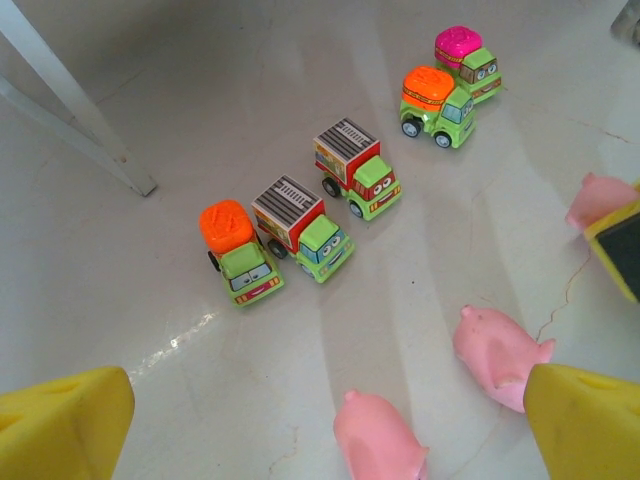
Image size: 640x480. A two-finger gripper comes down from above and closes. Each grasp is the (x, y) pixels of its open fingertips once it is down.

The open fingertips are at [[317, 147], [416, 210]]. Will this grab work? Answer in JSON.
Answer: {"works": true}

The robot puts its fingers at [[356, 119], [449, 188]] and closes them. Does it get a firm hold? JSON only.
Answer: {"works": false, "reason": "misses"}

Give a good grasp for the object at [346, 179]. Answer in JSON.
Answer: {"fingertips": [[324, 206], [386, 158]]}

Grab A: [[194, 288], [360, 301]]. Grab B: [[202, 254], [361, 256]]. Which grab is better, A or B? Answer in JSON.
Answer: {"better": "B", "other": "slips"}

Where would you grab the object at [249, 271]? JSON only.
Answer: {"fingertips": [[203, 250], [361, 244]]}

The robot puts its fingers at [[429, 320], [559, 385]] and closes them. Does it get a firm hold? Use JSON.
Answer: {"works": true}

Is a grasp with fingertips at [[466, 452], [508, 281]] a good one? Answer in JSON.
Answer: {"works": true}

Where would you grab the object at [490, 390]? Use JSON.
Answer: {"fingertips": [[435, 307], [550, 416]]}

